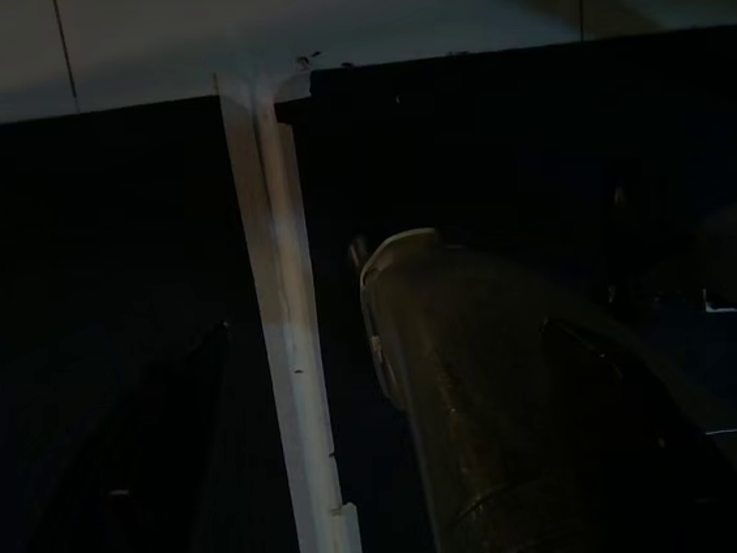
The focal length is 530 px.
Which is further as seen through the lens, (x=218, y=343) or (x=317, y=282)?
(x=317, y=282)

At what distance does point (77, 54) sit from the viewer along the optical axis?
1.536 ft

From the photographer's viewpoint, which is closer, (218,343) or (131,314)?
(218,343)

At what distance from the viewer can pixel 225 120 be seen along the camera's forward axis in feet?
1.61

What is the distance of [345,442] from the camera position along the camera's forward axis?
0.56 m

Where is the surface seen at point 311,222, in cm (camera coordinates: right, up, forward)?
(-5.6, 5.2, 51.3)

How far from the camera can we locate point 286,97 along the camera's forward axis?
0.49 metres

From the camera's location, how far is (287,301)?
525mm

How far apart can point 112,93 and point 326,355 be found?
1.042 ft

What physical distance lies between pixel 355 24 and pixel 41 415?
1.599ft

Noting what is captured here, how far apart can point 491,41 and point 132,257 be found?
400 millimetres

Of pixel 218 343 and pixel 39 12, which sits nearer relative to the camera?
pixel 218 343

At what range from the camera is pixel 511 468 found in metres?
0.11

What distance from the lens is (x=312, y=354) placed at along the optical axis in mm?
532

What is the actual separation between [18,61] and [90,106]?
0.235 ft

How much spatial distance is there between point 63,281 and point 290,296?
21.7 centimetres

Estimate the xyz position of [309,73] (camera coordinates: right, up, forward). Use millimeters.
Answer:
(-55, 188, 489)

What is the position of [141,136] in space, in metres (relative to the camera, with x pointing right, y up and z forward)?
(-0.211, 0.130, 0.486)

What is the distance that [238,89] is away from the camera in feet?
1.59

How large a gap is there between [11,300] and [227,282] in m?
0.21

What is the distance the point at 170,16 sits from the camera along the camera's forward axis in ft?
1.54
